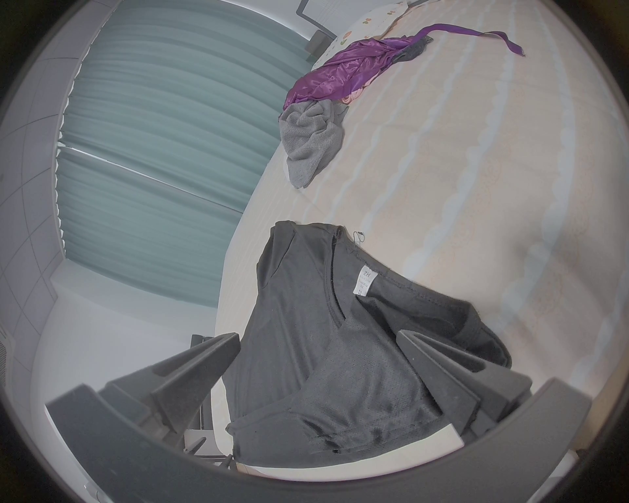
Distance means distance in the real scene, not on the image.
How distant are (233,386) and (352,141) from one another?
0.665m

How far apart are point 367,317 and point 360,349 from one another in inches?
1.27

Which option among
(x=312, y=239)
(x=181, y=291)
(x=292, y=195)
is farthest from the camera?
(x=181, y=291)

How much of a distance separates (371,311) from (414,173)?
5.92 inches

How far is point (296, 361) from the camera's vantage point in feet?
0.675

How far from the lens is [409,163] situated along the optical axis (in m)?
0.164

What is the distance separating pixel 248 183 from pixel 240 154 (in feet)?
0.929

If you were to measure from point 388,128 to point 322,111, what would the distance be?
18.9 centimetres

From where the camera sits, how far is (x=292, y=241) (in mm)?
327

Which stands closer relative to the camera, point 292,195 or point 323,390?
point 323,390

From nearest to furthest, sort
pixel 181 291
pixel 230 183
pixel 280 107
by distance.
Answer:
pixel 280 107, pixel 230 183, pixel 181 291

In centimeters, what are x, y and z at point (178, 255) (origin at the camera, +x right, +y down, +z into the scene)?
(-158.2, 5.1, 164.7)

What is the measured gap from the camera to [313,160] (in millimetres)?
315

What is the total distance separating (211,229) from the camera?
1610mm

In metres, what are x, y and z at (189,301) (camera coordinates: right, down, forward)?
(-1.835, 0.733, 2.091)

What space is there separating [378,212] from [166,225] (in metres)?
2.041

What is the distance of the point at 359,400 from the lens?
0.395ft

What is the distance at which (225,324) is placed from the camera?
2.117ft

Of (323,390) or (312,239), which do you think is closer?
(323,390)

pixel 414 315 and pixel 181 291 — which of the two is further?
pixel 181 291

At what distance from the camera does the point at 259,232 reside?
58.3 cm

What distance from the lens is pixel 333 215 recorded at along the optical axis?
0.253m

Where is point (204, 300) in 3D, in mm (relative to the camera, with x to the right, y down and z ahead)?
(-1608, 712, 2168)
